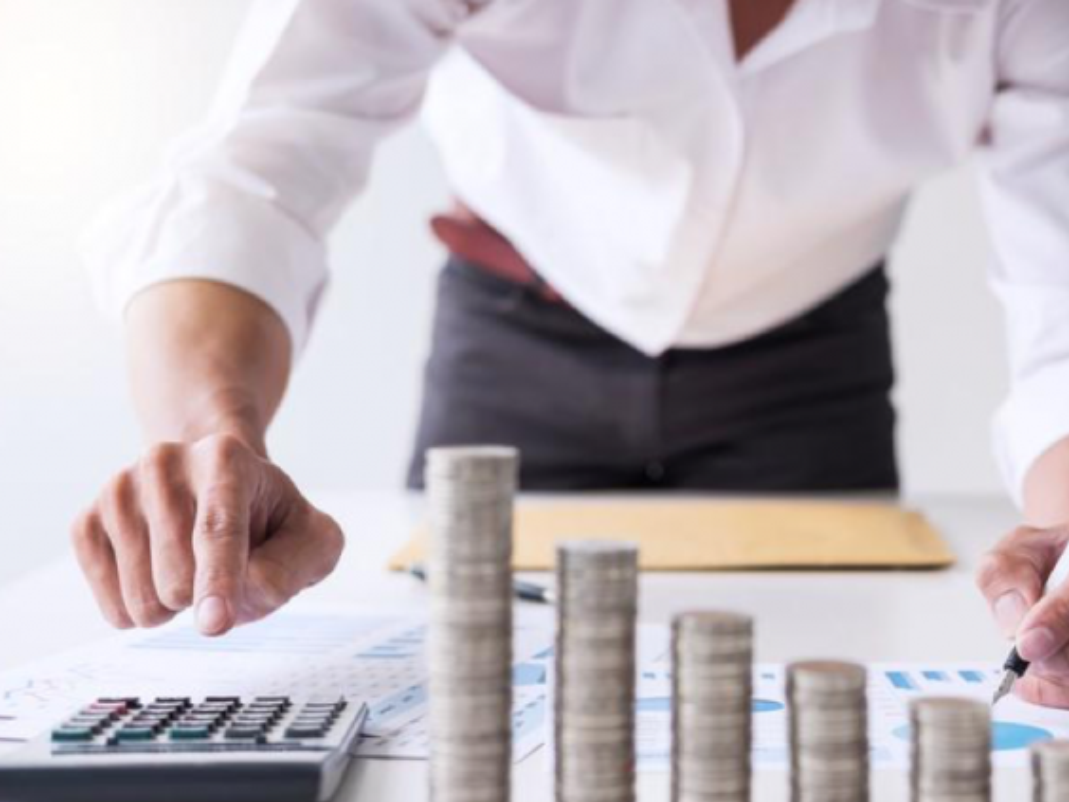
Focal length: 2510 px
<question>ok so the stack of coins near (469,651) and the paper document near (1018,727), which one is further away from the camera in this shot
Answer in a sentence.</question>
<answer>The paper document is further.</answer>
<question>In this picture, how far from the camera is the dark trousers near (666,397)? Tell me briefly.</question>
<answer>Maybe 1496 millimetres.</answer>
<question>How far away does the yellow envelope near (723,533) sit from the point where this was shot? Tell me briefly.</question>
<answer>1276 millimetres from the camera.</answer>
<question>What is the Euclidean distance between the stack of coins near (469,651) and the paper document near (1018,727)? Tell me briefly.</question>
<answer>approx 238 millimetres</answer>
